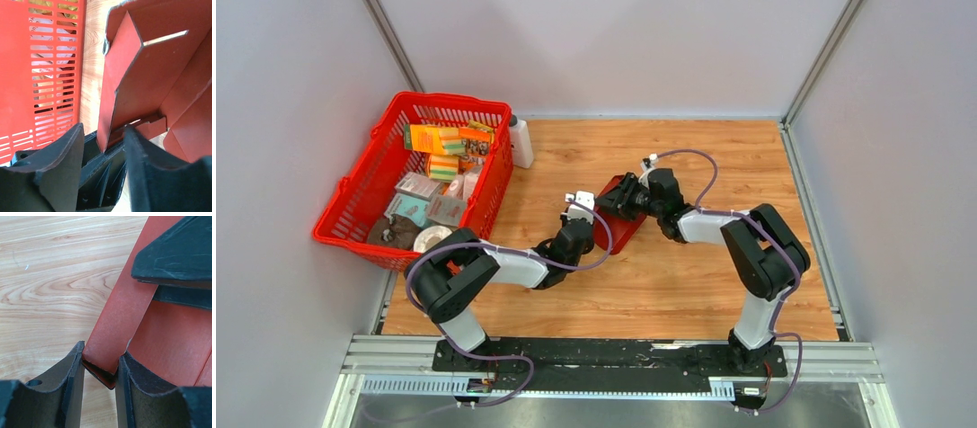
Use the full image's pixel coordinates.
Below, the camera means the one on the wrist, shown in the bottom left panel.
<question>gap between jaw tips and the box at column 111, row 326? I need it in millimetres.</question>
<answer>around 36 millimetres</answer>
